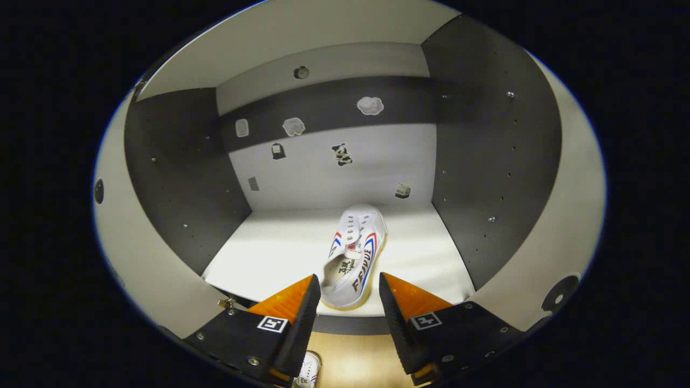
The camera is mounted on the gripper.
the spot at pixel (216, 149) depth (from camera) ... 31.0cm.
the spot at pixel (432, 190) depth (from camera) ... 38.3cm.
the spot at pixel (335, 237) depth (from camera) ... 27.9cm.
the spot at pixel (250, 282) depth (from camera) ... 23.7cm.
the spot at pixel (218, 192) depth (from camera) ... 32.4cm.
